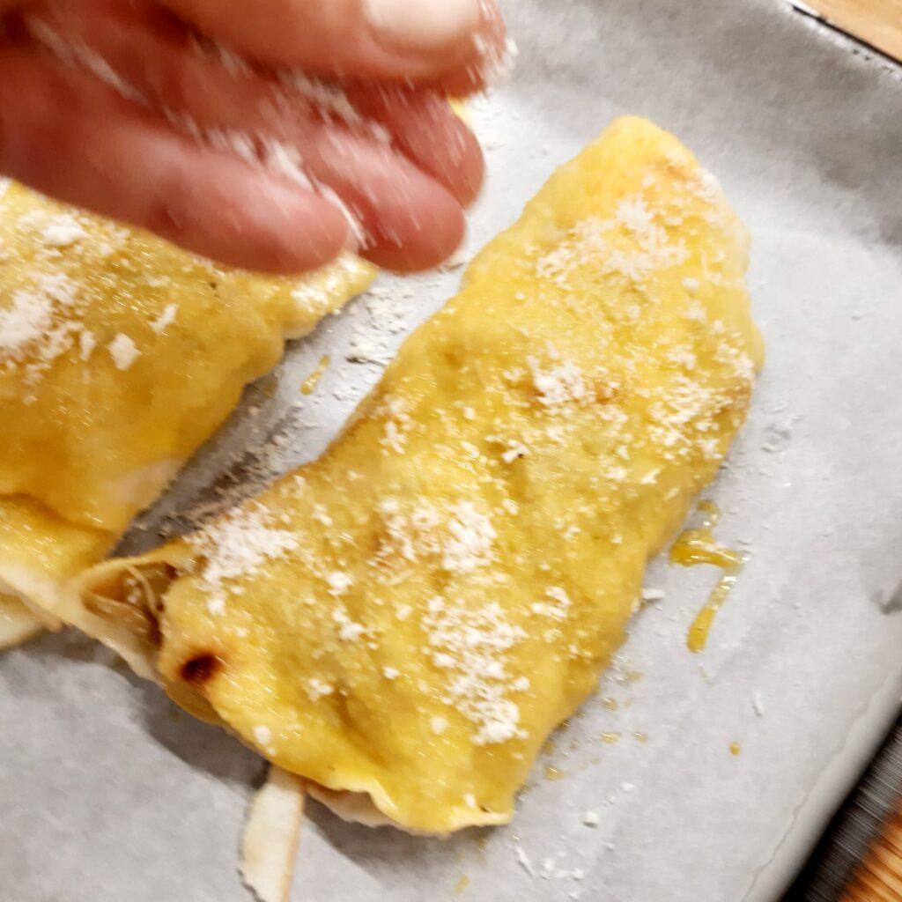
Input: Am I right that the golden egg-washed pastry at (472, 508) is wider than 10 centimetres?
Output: no
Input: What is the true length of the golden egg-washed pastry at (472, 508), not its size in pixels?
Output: 14.5 centimetres
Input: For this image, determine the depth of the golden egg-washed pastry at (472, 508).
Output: 26.9 centimetres
